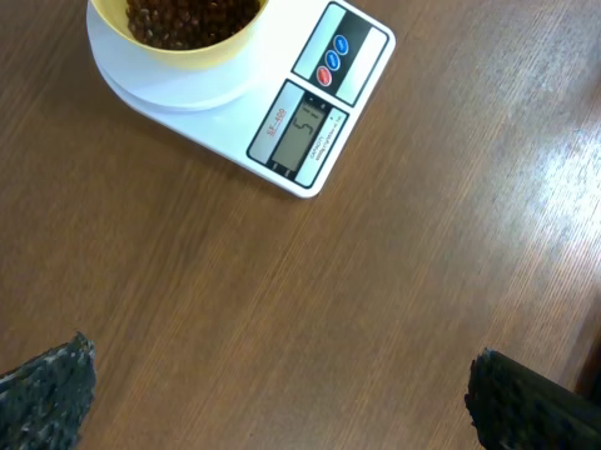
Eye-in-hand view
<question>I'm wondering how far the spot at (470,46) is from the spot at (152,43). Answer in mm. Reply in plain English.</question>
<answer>Going straight from the spot at (152,43) to the spot at (470,46) covers 254 millimetres.</answer>
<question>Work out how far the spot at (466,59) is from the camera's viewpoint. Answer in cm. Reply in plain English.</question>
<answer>Along the camera's viewing axis, the spot at (466,59) is 34.1 centimetres out.</answer>
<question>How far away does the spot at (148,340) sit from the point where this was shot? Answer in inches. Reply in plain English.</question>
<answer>From the viewpoint of this photo, the spot at (148,340) is 12.0 inches away.</answer>
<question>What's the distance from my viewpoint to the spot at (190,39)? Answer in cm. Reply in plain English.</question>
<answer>The spot at (190,39) has a depth from the camera of 28.8 centimetres.</answer>
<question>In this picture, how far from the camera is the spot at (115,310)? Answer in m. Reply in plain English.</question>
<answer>The spot at (115,310) has a depth from the camera of 0.305 metres.</answer>
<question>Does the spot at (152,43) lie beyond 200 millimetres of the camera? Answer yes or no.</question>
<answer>yes</answer>
